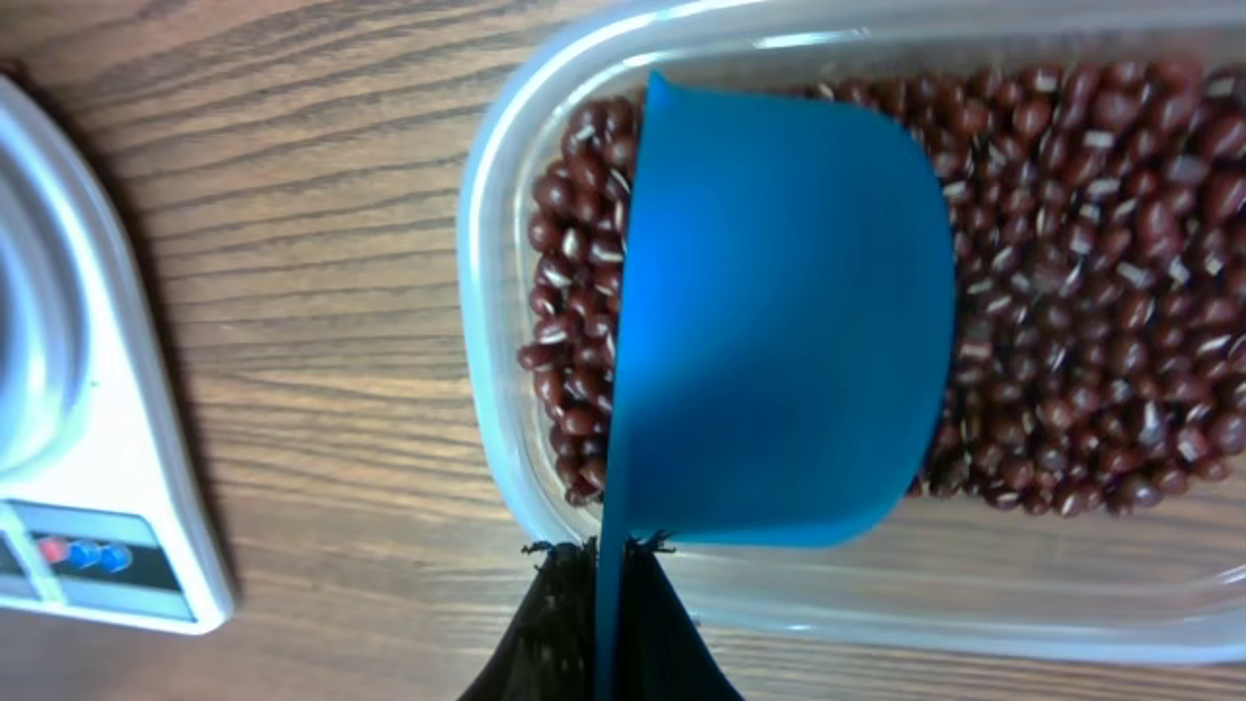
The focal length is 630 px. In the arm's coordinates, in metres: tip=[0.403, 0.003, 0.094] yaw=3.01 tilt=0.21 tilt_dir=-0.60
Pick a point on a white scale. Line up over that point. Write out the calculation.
White scale: pixel (109, 555)
Where the gripper would land: (680, 357)
Error right in the image ≈ -0.211 m
Error up in the image ≈ -0.088 m
Image right, in the arm's axes = (cos(yaw), sin(yaw)) = (cos(3.01), sin(3.01)) = (-0.991, 0.131)
Image up, in the arm's axes = (-sin(yaw), cos(yaw)) = (-0.131, -0.991)
Move = error right * image right + error up * image up = -0.211 * (-0.991, 0.131) + (-0.088) * (-0.131, -0.991) = (0.221, 0.060) m
New position = tip + move = (0.403, 0.003) + (0.221, 0.060) = (0.624, 0.063) m
Distance to move = sqrt(0.221^2 + 0.060^2) = 0.229 m
Lined up already (within 0.02 m)? 0.229 >= 0.02, so no
